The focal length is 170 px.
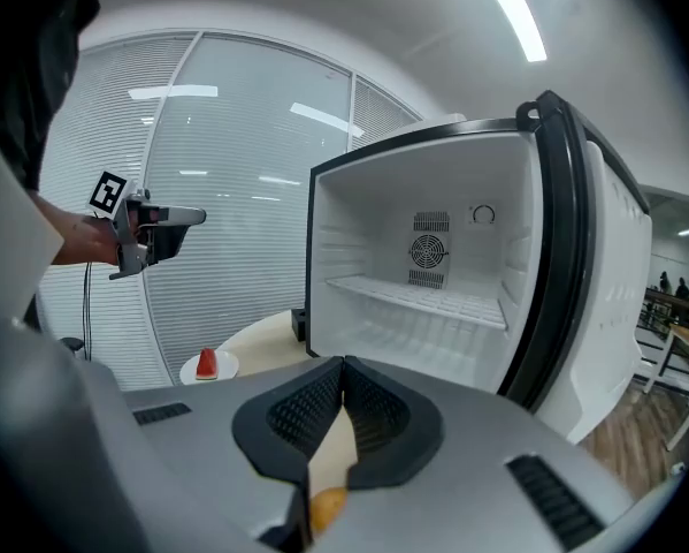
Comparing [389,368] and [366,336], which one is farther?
[366,336]

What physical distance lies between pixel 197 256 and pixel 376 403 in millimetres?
943

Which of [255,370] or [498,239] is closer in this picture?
[498,239]

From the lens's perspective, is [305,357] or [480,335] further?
[305,357]

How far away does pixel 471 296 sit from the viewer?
13.00 inches

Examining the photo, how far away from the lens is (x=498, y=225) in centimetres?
28.3

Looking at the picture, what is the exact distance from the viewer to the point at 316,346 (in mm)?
426

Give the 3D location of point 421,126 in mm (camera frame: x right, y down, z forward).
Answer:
(132, -259, 228)

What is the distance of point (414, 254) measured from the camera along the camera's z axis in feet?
1.377

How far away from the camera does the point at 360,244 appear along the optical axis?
0.482 m

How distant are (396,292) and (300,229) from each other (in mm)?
738

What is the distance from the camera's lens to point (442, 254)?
14.64 inches

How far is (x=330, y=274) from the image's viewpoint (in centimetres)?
42.3

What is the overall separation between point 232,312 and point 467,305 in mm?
979

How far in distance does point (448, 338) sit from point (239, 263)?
909 millimetres

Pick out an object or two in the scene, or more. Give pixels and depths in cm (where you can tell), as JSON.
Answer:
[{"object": "small white plate", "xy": [227, 364], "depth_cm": 37.6}, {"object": "white wire shelf", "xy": [422, 301]}]

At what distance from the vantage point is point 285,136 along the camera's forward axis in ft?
2.507

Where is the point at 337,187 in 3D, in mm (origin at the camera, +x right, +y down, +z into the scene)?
(-17, -208, 380)
